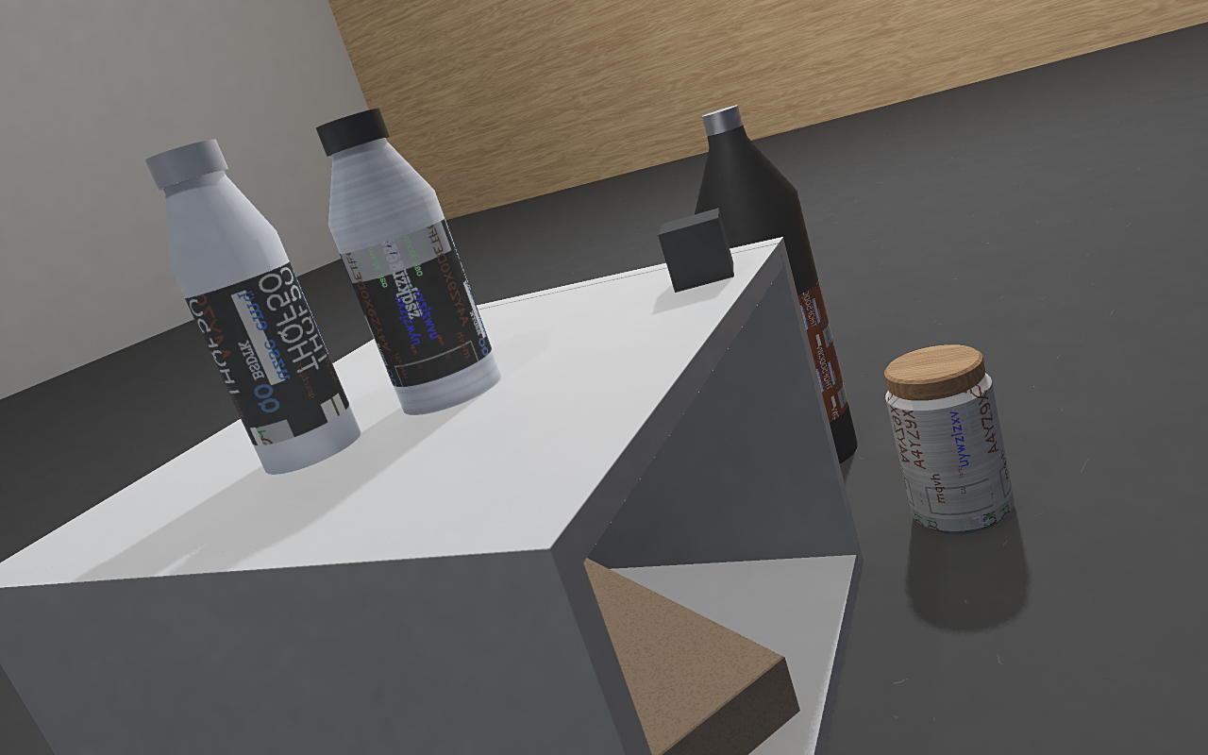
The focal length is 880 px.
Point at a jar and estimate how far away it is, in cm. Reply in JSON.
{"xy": [948, 439], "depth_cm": 58.0}
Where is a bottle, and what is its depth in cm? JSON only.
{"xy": [405, 269], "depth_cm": 39.7}
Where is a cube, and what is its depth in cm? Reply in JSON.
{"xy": [696, 250], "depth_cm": 48.7}
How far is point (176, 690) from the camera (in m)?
0.35
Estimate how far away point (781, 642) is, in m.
0.54
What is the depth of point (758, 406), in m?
0.58
